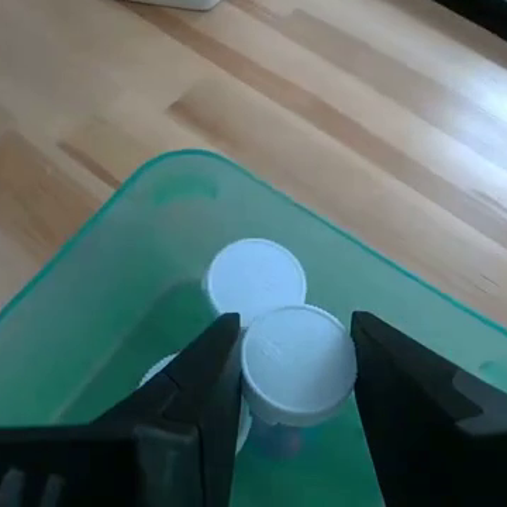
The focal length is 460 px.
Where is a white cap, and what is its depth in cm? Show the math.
Position in the image: (297, 344)
Endpoints: (299, 306), (299, 426)
Apparent size = 426 − 306 = 120 px
Physical size ≈ 2.5 cm
Depth = focal length × physical size ÷ apparent size = 460 × 2.5 ÷ 120 = 9.6 cm
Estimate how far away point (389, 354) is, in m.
0.08
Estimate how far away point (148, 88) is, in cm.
22.4
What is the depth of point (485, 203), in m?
0.22
